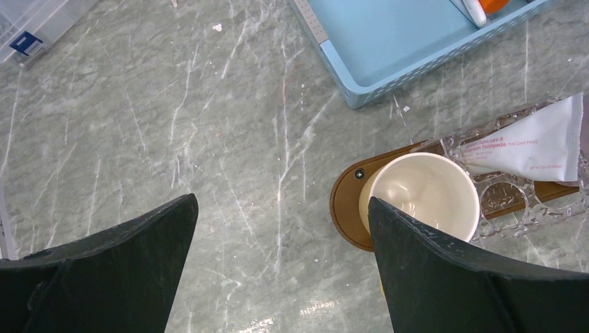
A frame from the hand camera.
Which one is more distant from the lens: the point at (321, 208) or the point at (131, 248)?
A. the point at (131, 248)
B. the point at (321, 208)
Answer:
B
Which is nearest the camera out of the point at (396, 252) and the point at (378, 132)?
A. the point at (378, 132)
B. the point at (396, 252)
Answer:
B
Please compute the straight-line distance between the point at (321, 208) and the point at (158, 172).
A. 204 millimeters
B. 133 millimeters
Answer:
A
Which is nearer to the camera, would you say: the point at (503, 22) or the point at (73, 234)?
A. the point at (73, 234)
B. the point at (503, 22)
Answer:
B
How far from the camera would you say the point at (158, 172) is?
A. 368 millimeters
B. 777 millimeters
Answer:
A
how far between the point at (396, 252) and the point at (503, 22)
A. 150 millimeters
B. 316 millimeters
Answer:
B
